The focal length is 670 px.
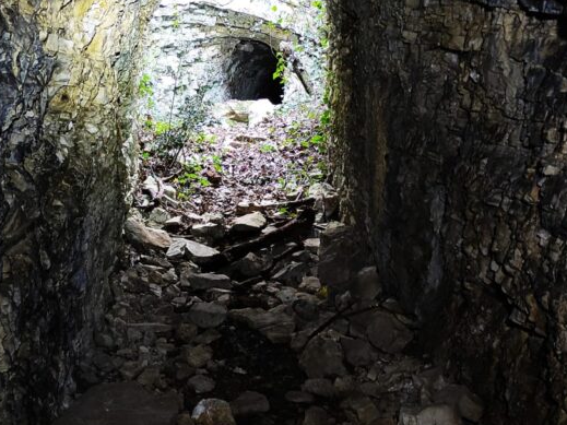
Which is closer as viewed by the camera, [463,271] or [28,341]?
[28,341]

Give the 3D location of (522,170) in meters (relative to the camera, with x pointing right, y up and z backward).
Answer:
(1.24, 0.23, -3.78)

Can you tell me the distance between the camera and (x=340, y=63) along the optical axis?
722 cm

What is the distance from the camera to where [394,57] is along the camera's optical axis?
17.3 feet

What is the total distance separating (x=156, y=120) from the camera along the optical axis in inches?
405

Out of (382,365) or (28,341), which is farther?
(382,365)

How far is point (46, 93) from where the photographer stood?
3516 millimetres

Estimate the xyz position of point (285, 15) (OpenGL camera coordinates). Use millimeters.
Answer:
(30, 3213, -10836)

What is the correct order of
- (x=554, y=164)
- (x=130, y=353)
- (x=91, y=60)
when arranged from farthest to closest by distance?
(x=130, y=353) → (x=91, y=60) → (x=554, y=164)

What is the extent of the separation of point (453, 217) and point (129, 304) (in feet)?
9.16

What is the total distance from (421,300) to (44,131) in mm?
3164

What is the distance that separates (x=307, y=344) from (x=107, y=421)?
1.79 m

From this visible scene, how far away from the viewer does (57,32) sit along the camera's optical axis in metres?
3.51

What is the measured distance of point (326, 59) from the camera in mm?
9137

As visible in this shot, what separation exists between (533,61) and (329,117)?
475 cm

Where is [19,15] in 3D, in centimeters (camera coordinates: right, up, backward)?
(-128, 95, -304)

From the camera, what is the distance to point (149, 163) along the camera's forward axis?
31.6 feet

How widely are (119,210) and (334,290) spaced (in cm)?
208

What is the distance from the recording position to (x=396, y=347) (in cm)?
536

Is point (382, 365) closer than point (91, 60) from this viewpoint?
No

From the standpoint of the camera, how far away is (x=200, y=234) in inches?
301

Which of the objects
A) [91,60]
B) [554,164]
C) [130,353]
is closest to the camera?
[554,164]

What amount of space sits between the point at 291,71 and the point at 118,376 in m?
8.53
